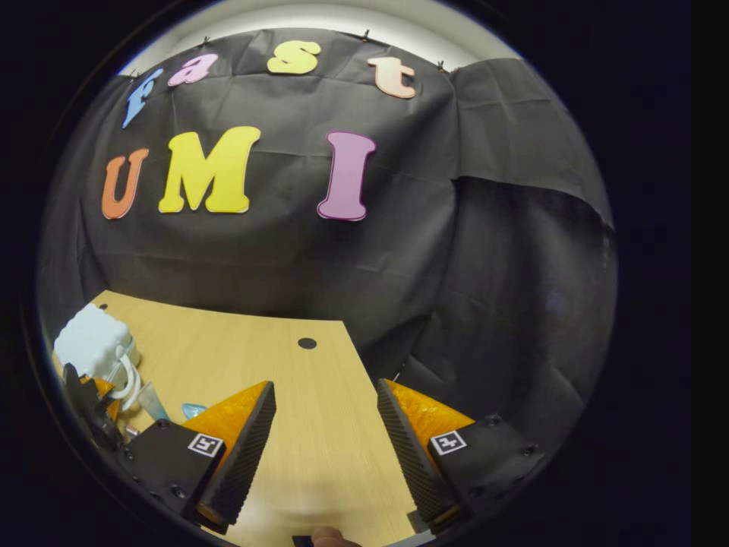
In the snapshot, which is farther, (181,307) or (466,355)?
(466,355)

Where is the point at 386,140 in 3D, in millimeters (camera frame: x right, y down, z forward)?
(91, -509, 695)

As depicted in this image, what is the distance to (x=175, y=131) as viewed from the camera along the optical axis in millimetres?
463

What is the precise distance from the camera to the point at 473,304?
0.794m

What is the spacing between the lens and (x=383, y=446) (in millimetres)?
333

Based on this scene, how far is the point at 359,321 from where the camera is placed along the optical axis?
84.1cm

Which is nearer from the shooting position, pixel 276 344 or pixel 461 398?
pixel 276 344

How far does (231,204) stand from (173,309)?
0.442m

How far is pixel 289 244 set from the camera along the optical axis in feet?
2.244

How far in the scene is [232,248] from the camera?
630 mm

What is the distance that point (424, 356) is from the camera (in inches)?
37.30

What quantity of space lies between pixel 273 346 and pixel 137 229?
65.8 centimetres

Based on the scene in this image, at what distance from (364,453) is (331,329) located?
459mm

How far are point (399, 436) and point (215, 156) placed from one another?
806mm

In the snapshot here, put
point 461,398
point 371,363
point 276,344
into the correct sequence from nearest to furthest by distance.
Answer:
1. point 276,344
2. point 461,398
3. point 371,363

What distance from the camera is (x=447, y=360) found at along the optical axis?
84.9 cm

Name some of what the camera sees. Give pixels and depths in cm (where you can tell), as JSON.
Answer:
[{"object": "suitcase", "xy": [91, 342]}, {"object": "tube", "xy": [153, 401]}, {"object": "black cloth wall", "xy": [296, 257], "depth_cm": 70.6}, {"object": "blue cap", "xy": [193, 410]}]

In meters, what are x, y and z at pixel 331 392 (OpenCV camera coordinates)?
(-0.063, 0.294, 0.460)
